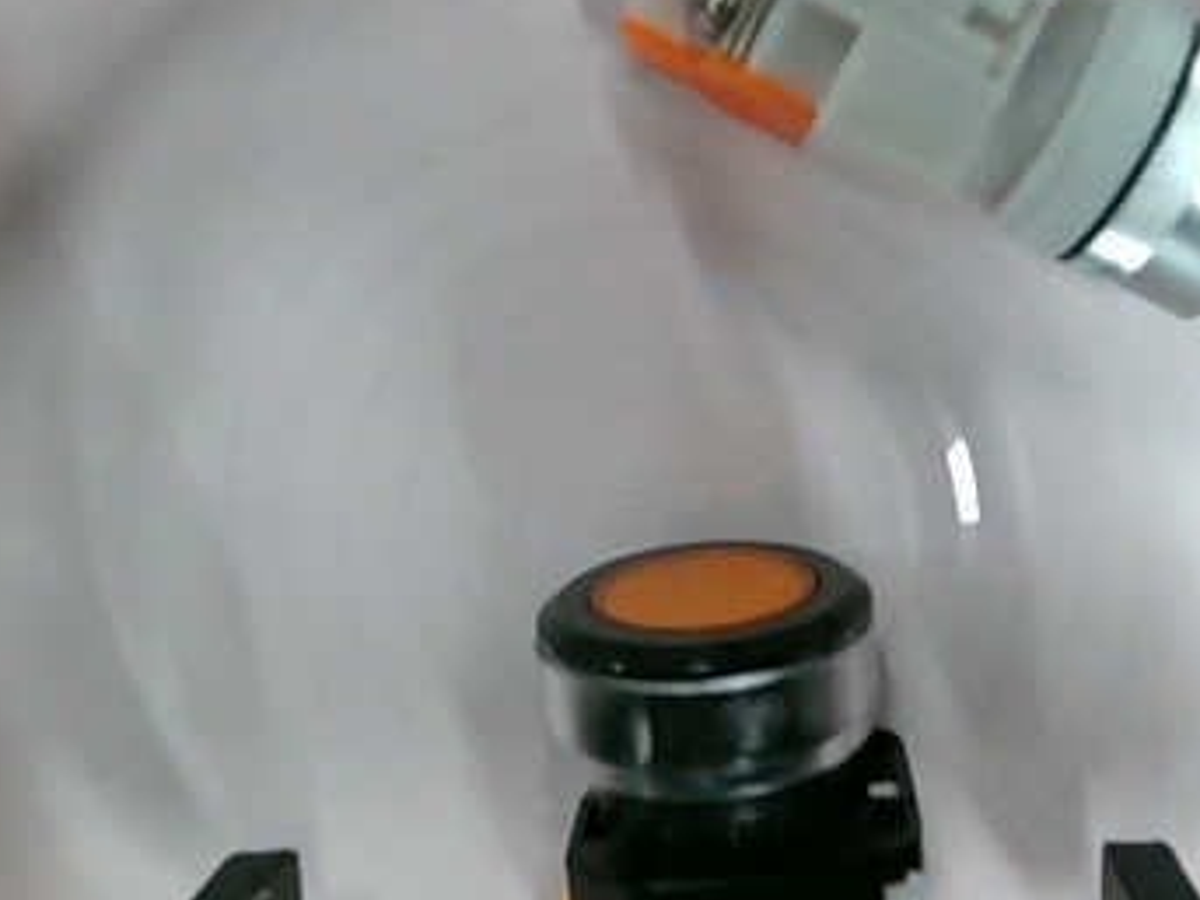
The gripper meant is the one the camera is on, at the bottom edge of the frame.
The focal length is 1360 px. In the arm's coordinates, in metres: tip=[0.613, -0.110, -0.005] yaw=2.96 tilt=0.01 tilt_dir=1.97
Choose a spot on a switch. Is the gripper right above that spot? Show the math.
Switch: pixel (708, 740)
Spot straight below the gripper: (702, 870)
Error right in the picture ≈ 0.004 m
Error up in the picture ≈ 0.029 m
Picture right, in the arm's axes = (cos(yaw), sin(yaw)) = (cos(2.96), sin(2.96)) = (-0.984, 0.181)
Picture up, in the arm's axes = (-sin(yaw), cos(yaw)) = (-0.181, -0.984)
Move = error right × picture right + error up × picture up = 0.004 × (-0.984, 0.181) + 0.029 × (-0.181, -0.984) = (-0.009, -0.028) m
Target = tip + move = (0.613, -0.110) + (-0.009, -0.028) = (0.604, -0.138) m
Distance to move = √((-0.009)² + (-0.028)²) = 0.029 m
Lined up (within 0.02 m)? 0.029 ≥ 0.02, so no
